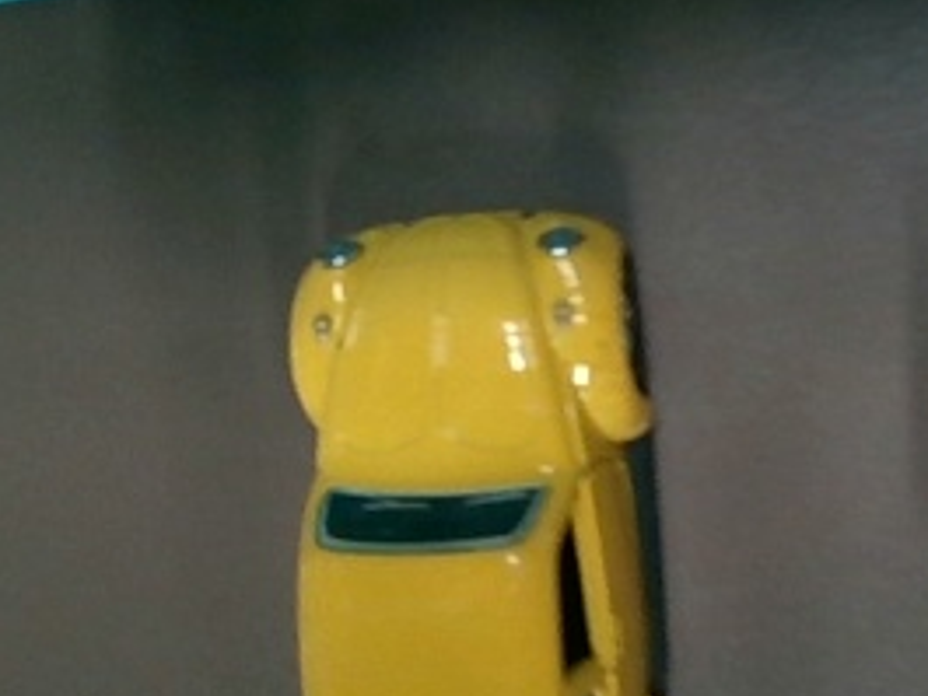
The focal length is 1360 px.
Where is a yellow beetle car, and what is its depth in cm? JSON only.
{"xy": [478, 568], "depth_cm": 16.9}
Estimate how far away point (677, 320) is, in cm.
19.5
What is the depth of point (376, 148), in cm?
20.1
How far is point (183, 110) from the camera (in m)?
0.205
